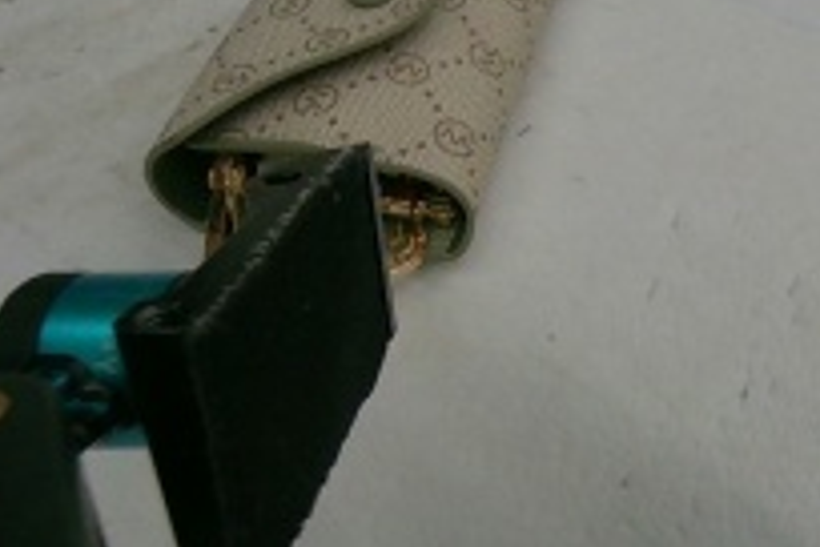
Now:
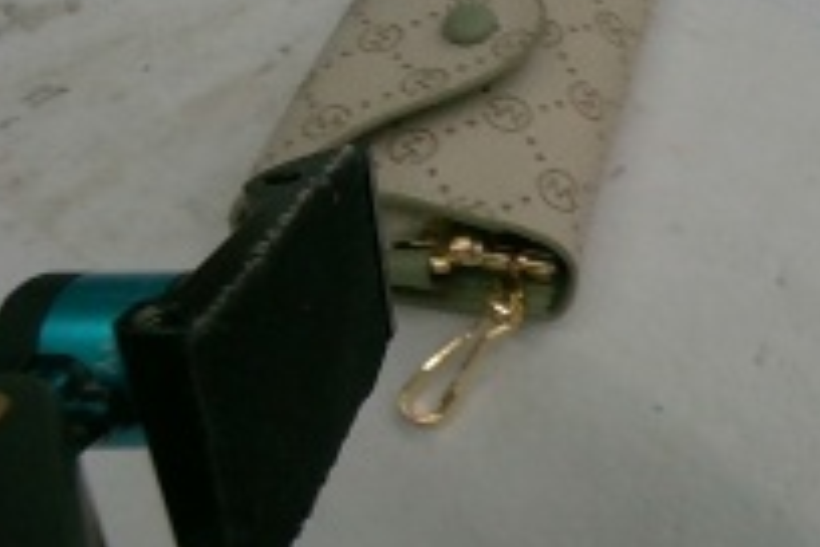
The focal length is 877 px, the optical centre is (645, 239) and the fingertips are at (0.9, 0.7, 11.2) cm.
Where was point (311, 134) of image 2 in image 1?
[218, 90]
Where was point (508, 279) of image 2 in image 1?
[410, 223]
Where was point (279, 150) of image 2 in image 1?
[189, 106]
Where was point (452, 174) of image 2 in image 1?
[351, 123]
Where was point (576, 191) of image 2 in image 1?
[473, 139]
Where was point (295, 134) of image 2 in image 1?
[204, 91]
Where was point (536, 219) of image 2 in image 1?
[432, 163]
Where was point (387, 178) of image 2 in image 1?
[292, 130]
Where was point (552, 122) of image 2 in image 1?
[451, 78]
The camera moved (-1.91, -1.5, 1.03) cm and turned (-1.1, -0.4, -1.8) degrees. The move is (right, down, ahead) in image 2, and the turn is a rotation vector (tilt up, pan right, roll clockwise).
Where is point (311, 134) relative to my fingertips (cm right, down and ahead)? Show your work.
Same point in image 1: (218, 90)
Lens distortion: small
Corrected for the turn = (218, 90) rotated by (1.1, 0.4, 1.8) degrees = (229, 60)
Shift in x = 229 - 311 = -82 px
Pixels from centre = 229 - 645 = -416 px
Depth = (focal length * move right - pixels from centre * move ahead) / shift = (877 * (-1.91) - (-416) * 1.03) / (-82) = (-1675.07 - (-428.48)) / (-82) = -1246.59 / (-82) = 15.2 cm
Right of the camera = (x - centre x) * depth / focal length = (311 - 645) * 15.2 / 877 = -5.8 cm
Down from the camera = (y - centre y) * depth / focal length = (134 - 239) * 15.2 / 877 = -1.8 cm
From the fingertips = (right, down, depth) - fingertips = (-5.8, -1.8, 15.2) - (0.9, 0.7, 11.2) = (-6.7, -2.5, 4.0) cm
Would the fingertips close on that exact spot? no
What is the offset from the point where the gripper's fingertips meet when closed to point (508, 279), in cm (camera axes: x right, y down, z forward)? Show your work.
Same point in image 1: (410, 223)
Lens distortion: small
Corrected for the turn = (410, 223) rotated by (1.1, 0.4, 1.8) degrees = (417, 199)
Shift in x = 417 - 508 = -91 px
Pixels from centre = 417 - 645 = -228 px
Depth = (focal length * move right - pixels from centre * move ahead) / shift = (877 * (-1.91) - (-228) * 1.03) / (-91) = (-1675.07 - (-234.84)) / (-91) = -1440.23 / (-91) = 15.8 cm
Right of the camera = (x - centre x) * depth / focal length = (508 - 645) * 15.8 / 877 = -2.5 cm
Down from the camera = (y - centre y) * depth / focal length = (279 - 239) * 15.8 / 877 = 0.7 cm
From the fingertips = (right, down, depth) - fingertips = (-2.5, 0.7, 15.8) - (0.9, 0.7, 11.2) = (-3.4, 0.0, 4.6) cm
Would the fingertips close on that exact spot? no
